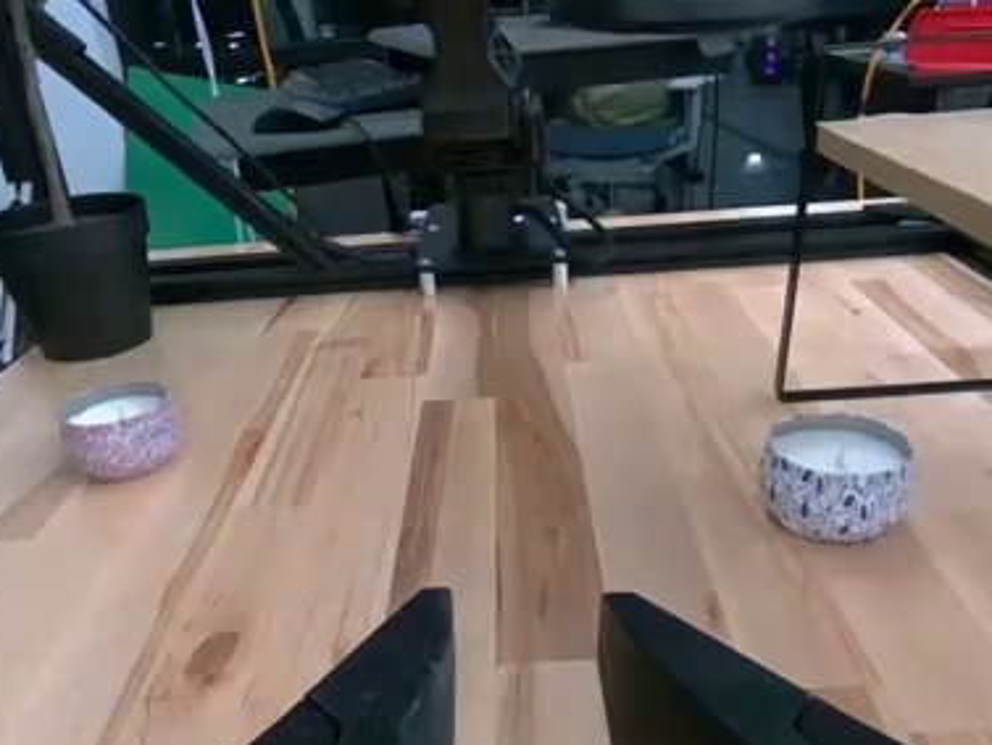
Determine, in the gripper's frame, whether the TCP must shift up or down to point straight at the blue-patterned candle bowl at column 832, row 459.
Down.

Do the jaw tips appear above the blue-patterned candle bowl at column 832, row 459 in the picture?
No.

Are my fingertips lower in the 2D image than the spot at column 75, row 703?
No.

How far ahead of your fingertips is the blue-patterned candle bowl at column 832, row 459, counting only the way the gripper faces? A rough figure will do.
~249 mm.

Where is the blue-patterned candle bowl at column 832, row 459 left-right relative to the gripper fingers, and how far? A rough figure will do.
Right by 147 mm.

